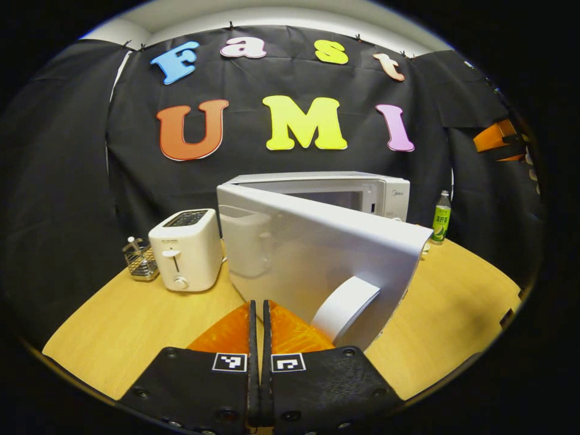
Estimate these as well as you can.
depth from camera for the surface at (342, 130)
0.755 m
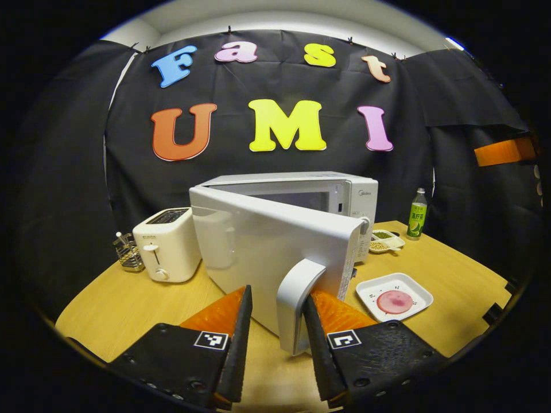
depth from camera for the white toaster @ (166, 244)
0.330 m
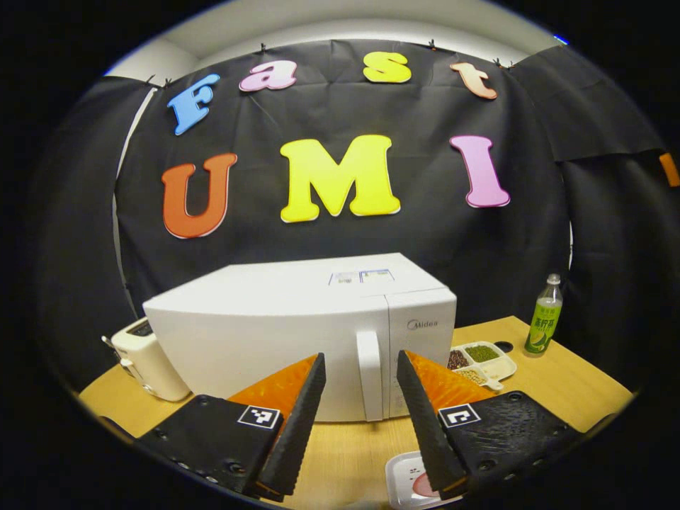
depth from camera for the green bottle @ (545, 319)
0.281 m
